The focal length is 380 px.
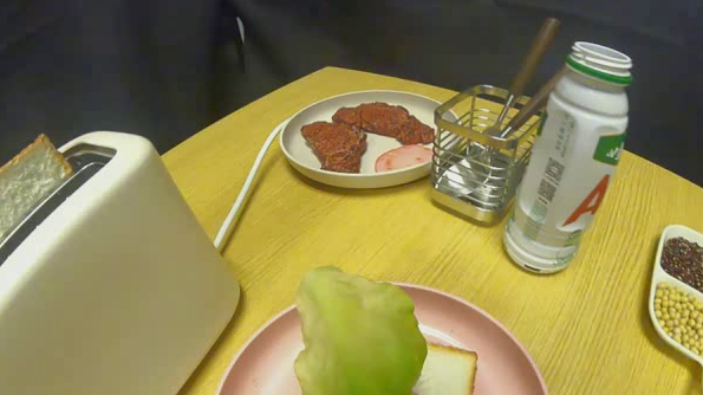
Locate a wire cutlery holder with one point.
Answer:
(479, 156)

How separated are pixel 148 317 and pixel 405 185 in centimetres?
27.6

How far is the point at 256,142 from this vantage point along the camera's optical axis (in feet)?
1.670

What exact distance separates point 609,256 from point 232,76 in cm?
84.7

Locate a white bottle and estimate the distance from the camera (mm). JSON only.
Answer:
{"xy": [567, 166], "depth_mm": 211}

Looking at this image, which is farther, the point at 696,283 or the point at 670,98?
the point at 670,98

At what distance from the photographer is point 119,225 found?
165mm

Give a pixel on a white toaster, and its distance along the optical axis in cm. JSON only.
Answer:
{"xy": [83, 309], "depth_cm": 14.9}

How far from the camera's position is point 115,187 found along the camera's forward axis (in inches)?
6.26

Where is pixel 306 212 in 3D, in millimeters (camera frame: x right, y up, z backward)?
(-44, -16, -371)

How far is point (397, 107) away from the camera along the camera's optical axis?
483mm

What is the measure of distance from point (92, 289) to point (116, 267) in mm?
18

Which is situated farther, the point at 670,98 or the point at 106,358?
the point at 670,98

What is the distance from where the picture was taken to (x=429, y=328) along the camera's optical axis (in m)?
0.227

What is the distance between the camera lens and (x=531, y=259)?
10.56 inches

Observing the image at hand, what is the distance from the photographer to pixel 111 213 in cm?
15.9

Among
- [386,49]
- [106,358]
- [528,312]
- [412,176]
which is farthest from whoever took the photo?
[386,49]

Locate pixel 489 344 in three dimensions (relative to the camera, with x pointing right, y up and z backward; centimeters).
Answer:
(8.3, -9.8, -20.0)

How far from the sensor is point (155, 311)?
195 mm

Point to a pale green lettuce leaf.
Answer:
(358, 354)

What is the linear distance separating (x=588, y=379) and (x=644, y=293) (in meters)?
0.108
